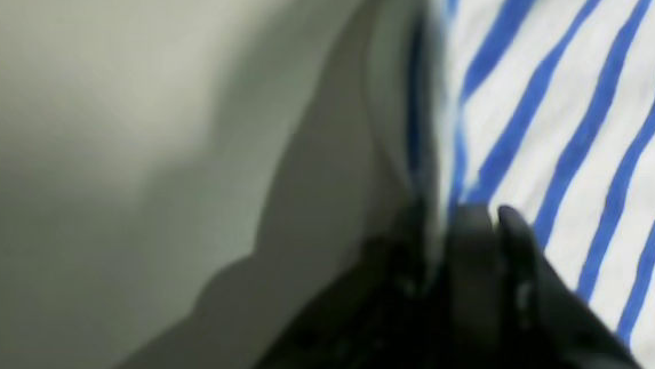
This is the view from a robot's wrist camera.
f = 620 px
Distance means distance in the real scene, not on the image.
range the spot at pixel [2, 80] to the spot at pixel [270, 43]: 4 centimetres
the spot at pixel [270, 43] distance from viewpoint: 12 centimetres
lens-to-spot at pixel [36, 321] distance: 10 centimetres
